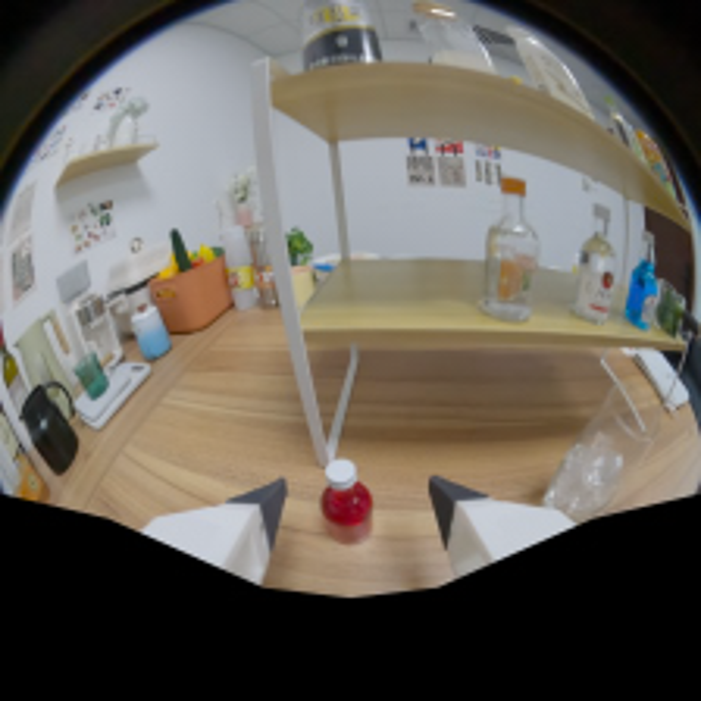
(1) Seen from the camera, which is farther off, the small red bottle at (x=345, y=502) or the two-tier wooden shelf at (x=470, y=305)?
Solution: the two-tier wooden shelf
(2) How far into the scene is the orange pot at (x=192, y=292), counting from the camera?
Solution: 531 millimeters
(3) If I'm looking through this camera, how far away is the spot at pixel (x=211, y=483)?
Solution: 245 millimeters
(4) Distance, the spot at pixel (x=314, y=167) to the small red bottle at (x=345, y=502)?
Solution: 2034 millimeters
